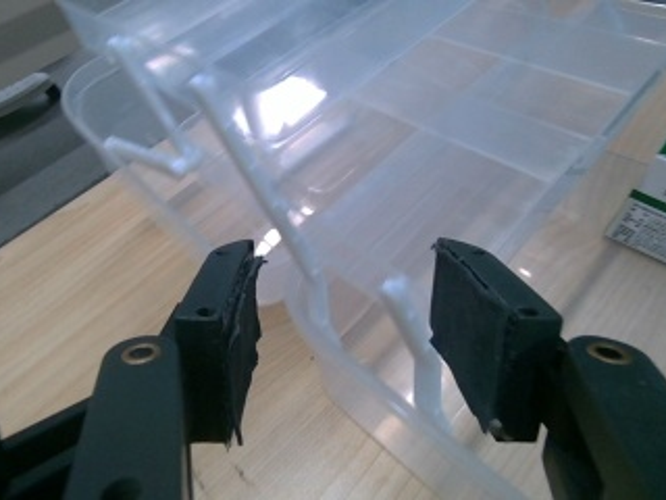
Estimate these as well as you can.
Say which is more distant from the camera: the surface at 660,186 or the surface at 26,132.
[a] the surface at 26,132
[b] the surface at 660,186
a
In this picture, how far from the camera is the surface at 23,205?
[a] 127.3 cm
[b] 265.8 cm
a
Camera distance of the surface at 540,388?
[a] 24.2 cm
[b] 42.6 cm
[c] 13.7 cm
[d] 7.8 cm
d
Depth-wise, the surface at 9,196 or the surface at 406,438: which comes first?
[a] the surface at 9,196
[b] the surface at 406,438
b
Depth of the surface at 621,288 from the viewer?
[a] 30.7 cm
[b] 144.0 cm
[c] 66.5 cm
a
